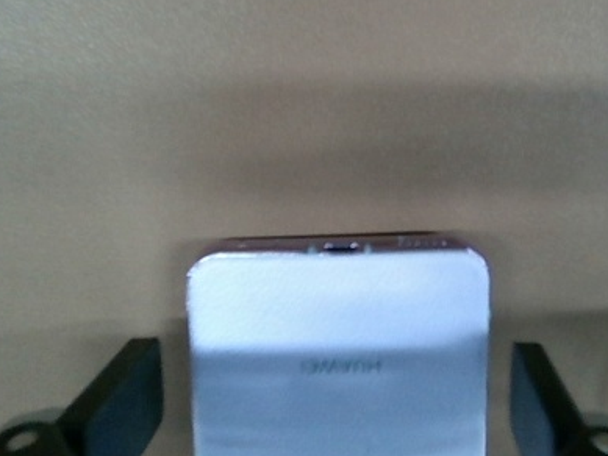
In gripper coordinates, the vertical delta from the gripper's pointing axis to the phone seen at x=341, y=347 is 0.009 m up.
